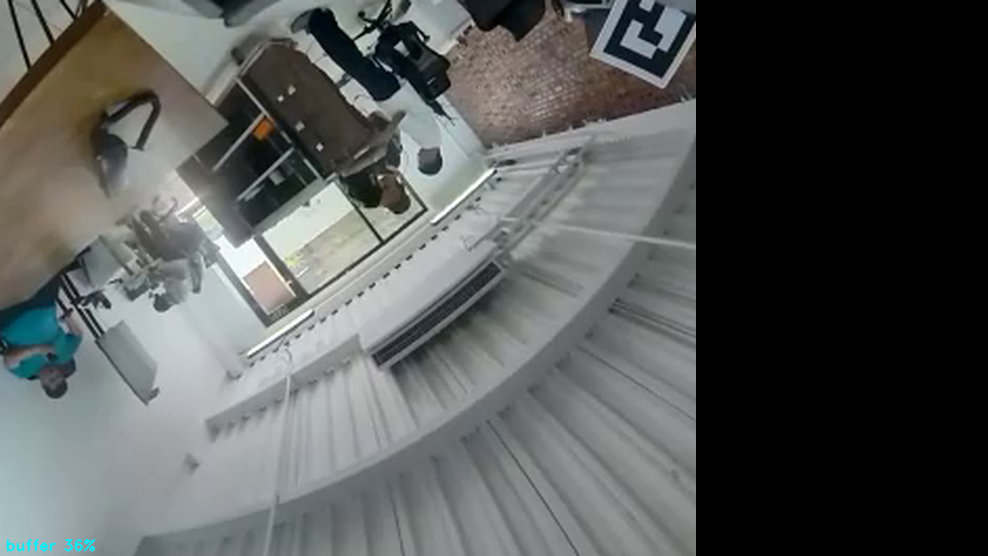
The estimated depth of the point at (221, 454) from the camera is 318cm.
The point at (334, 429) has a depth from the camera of 277cm.
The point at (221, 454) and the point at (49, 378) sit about 206cm from each other.
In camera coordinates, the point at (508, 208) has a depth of 343cm.
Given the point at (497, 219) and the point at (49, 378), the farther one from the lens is the point at (497, 219).
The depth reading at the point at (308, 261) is 437cm.
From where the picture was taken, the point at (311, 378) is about 361cm away.
